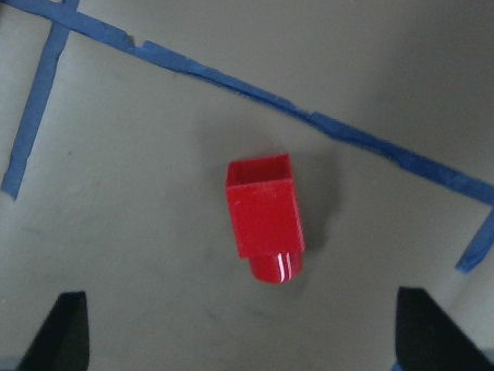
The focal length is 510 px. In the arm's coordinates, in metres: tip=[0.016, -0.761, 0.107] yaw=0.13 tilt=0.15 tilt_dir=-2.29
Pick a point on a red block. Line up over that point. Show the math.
Red block: pixel (261, 194)
Spot straight below the gripper: (245, 213)
Error right in the picture ≈ 0.007 m
Error up in the picture ≈ 0.009 m
Picture right, in the arm's axes = (cos(yaw), sin(yaw)) = (cos(0.13), sin(0.13)) = (0.992, 0.130)
Picture up, in the arm's axes = (-sin(yaw), cos(yaw)) = (-0.130, 0.992)
Move = error right × picture right + error up × picture up = 0.007 × (0.992, 0.130) + 0.009 × (-0.130, 0.992) = (0.006, 0.010) m
Goal = tip + move = (0.016, -0.761) + (0.006, 0.010) = (0.022, -0.751) m
Length of the move = √(0.006² + 0.010²) = 0.012 m
Lined up before moving (within 0.02 m)? 0.012 < 0.02, so yes
